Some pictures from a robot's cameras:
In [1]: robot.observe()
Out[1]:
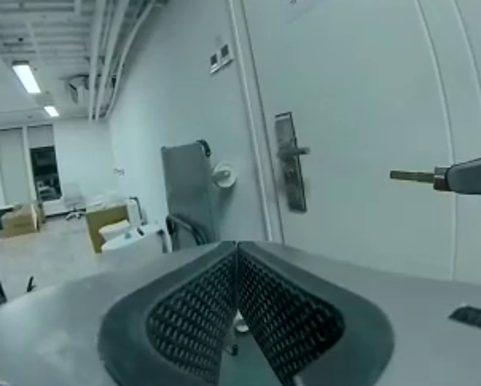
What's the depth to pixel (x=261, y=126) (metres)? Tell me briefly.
From the lens, pixel (x=261, y=126) is about 0.88 m away.
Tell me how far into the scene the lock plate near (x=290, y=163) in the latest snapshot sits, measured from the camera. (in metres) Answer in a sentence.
The lock plate near (x=290, y=163) in the latest snapshot has a depth from the camera of 0.78 m.
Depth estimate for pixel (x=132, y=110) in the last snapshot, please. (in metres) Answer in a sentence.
The distance from the camera to pixel (x=132, y=110) in the last snapshot comes out to 2.61 m.
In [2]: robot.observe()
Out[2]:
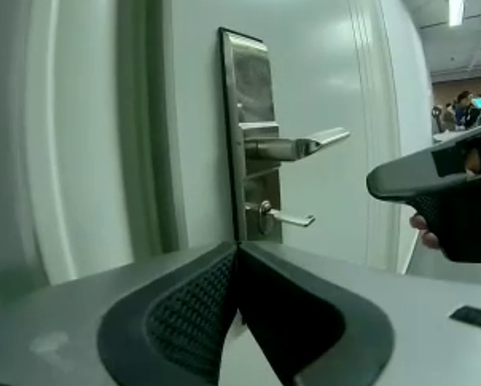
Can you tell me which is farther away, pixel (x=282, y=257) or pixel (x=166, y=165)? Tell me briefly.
For pixel (x=282, y=257) versus pixel (x=166, y=165), the deeper object is pixel (x=166, y=165).
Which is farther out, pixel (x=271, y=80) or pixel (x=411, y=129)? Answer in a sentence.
Of the two, pixel (x=271, y=80) and pixel (x=411, y=129), the farther is pixel (x=411, y=129).
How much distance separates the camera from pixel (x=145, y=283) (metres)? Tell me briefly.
The z-distance from the camera to pixel (x=145, y=283) is 0.08 m.
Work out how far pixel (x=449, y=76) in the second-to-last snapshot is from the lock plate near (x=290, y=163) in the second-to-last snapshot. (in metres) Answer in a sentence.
From pixel (x=449, y=76) in the second-to-last snapshot to the lock plate near (x=290, y=163) in the second-to-last snapshot it is 0.51 m.
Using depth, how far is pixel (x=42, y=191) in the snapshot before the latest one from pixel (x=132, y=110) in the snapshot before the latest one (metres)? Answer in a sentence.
The actual distance between pixel (x=42, y=191) in the snapshot before the latest one and pixel (x=132, y=110) in the snapshot before the latest one is close to 2.89 m.
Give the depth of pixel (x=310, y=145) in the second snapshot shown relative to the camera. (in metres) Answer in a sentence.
The picture puts pixel (x=310, y=145) in the second snapshot shown at a depth of 0.22 m.
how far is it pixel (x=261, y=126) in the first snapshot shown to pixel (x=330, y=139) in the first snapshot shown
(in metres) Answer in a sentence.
Taking depth into account, pixel (x=261, y=126) in the first snapshot shown and pixel (x=330, y=139) in the first snapshot shown are 0.31 m apart.
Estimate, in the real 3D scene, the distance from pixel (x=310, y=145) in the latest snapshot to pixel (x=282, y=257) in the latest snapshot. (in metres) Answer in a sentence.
The distance separating pixel (x=310, y=145) in the latest snapshot and pixel (x=282, y=257) in the latest snapshot is roughly 0.15 m.
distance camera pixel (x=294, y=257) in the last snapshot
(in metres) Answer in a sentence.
Pixel (x=294, y=257) in the last snapshot has a depth from the camera of 0.10 m.
